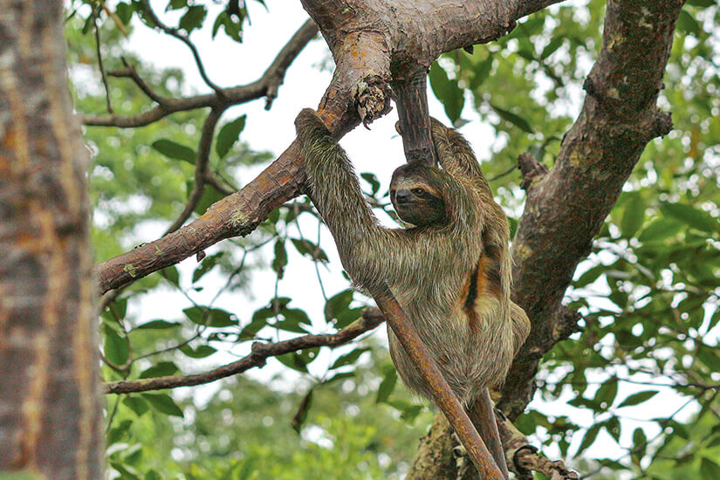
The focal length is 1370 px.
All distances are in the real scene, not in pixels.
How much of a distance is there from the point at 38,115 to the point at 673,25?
5.69 meters

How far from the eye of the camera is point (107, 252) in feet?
93.8

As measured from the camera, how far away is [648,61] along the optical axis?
275 inches

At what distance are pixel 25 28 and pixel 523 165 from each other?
704 cm

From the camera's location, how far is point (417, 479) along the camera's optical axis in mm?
8437

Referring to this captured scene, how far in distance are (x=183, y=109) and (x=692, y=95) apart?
30.7 feet

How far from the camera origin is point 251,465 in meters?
9.56

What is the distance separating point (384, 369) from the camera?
9.41 meters

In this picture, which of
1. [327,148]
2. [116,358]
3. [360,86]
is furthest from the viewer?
[116,358]

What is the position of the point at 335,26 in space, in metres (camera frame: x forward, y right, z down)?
(5.43, -0.10, -0.84)

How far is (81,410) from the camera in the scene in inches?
63.6

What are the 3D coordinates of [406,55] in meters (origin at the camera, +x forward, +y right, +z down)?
(5.68, 0.19, -0.76)

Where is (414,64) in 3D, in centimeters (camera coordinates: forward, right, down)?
(579, 23, -74)

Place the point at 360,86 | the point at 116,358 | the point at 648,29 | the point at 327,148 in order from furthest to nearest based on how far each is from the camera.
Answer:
1. the point at 116,358
2. the point at 648,29
3. the point at 327,148
4. the point at 360,86

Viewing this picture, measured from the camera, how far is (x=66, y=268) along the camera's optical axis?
162 centimetres

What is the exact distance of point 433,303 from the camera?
6812 millimetres

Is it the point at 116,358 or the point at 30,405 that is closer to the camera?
the point at 30,405

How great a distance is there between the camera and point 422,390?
22.7 feet

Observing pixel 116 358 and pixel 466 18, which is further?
pixel 116 358

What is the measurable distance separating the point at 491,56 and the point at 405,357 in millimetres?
3175

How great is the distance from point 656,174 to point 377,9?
6195 millimetres

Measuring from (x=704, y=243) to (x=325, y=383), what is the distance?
2.57 meters

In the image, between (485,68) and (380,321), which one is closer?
(380,321)
